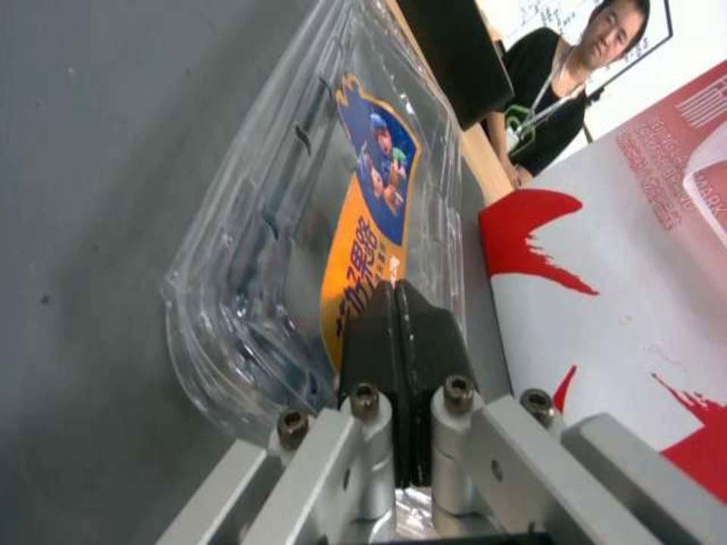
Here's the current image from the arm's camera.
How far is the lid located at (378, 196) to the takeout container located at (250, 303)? 72 millimeters
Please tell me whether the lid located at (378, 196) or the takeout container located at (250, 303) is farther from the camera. the lid
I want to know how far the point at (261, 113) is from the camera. 165 millimeters
